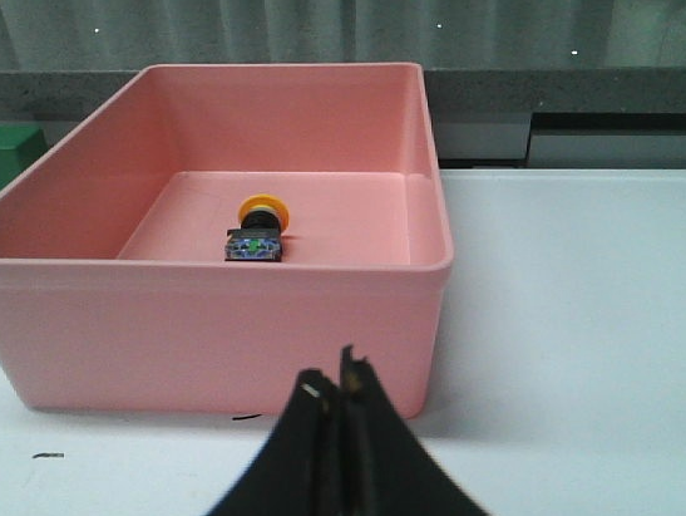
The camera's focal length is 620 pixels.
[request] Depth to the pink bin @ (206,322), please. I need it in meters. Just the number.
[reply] 0.287
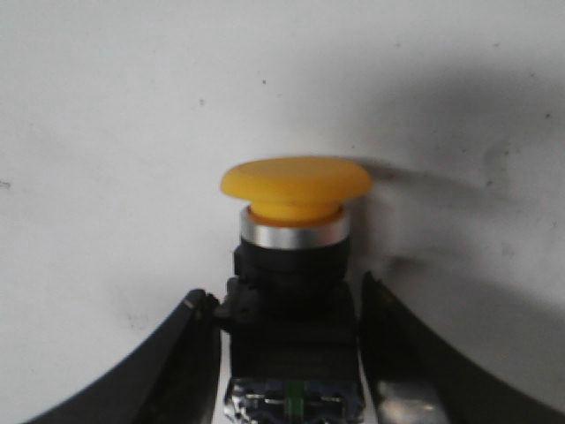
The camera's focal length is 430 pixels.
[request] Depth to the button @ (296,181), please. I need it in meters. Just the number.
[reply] 0.099
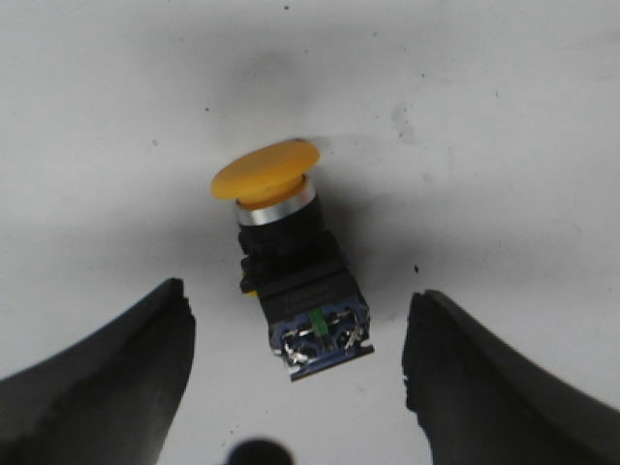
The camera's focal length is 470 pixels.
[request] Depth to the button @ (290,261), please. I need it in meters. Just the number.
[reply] 0.157
